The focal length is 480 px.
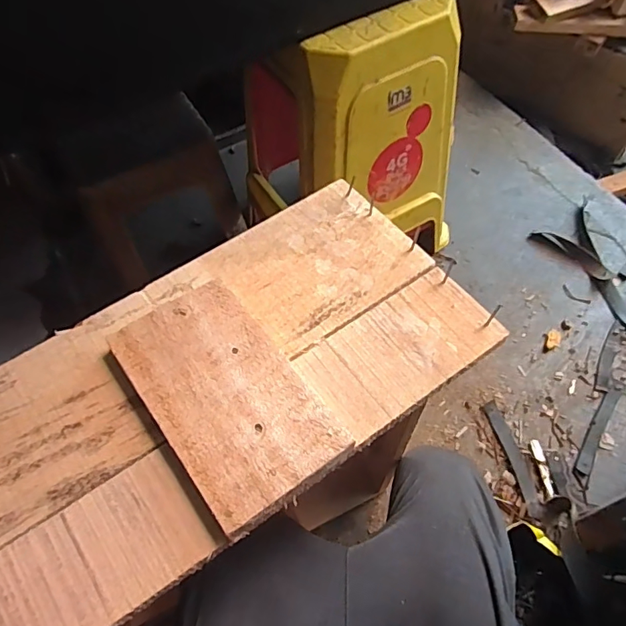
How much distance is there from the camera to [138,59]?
839 millimetres

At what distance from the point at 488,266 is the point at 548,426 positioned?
0.377m

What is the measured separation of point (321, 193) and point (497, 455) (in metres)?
0.579

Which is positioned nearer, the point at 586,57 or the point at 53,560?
the point at 53,560

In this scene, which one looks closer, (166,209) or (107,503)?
(107,503)

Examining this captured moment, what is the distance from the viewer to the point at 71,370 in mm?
421

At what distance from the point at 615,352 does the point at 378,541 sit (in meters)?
0.660

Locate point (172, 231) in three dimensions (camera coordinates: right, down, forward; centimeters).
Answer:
(-32.1, -17.5, 113.4)

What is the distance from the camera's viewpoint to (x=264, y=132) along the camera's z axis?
1107 mm

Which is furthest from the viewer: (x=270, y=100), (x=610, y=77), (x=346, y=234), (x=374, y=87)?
(x=610, y=77)

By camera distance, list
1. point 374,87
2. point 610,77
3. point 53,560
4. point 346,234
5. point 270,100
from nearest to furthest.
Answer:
point 53,560 < point 346,234 < point 374,87 < point 270,100 < point 610,77

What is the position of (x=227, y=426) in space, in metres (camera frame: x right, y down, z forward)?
(-0.068, 0.091, 0.371)

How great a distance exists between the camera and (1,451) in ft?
1.247

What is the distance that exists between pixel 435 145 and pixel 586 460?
61.7 centimetres

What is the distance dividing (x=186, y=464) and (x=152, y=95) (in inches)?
29.51

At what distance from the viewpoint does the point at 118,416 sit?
39.7 centimetres

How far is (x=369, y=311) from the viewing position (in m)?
0.457

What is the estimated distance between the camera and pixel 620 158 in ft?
4.562

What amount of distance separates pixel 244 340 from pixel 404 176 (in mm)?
605

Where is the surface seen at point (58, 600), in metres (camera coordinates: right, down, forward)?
(-0.181, 0.205, 0.318)

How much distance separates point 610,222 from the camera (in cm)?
113.2

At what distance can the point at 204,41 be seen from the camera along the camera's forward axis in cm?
88.7

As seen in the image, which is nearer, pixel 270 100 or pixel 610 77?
pixel 270 100
